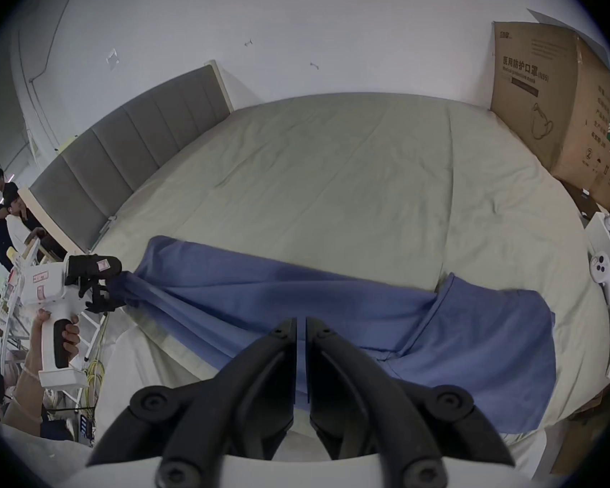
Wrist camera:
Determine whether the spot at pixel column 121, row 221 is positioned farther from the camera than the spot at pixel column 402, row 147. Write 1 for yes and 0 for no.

1

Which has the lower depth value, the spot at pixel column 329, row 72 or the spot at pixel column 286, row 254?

spot at pixel column 286, row 254

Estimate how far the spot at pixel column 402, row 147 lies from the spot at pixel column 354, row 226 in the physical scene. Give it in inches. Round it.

11

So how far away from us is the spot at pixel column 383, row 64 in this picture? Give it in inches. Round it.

26

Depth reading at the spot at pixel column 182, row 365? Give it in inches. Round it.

8

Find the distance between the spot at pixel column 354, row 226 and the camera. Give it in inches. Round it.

12

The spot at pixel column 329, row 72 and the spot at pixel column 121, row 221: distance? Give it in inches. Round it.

44

